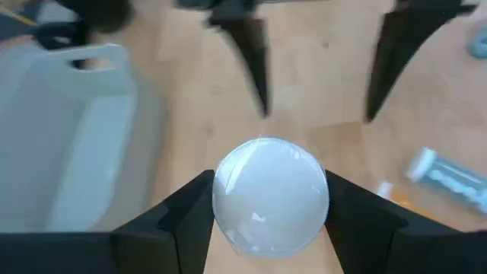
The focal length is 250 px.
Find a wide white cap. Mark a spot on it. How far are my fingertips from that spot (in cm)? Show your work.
Where the fingertips would meet: at (268, 182), depth ≈ 11.0 cm
Wide white cap: at (271, 198), depth ≈ 9.3 cm
Ahead = object depth - fingertip depth = 9.3 - 11.0 = -1.7 cm
Right of the fingertips ≈ 0.0 cm
Down from the fingertips ≈ 0.3 cm
Distance = sqrt(ahead^2 + right^2 + down^2) = sqrt((-1.7)^2 + 0.0^2 + 0.3^2) = 1.7 cm
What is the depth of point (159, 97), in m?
0.273
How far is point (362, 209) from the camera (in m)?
0.071
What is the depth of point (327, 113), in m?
0.233
